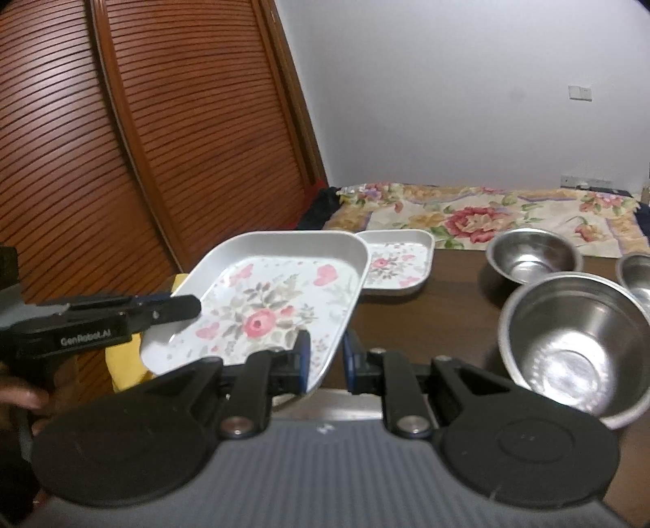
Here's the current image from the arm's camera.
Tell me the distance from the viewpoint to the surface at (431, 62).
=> about 1512 mm
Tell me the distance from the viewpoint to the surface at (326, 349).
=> about 138 mm
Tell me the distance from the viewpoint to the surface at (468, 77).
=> about 1460 mm
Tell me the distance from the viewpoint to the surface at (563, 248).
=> about 302 mm
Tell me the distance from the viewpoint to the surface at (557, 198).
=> about 956 mm
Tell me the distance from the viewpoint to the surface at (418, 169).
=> about 2002 mm
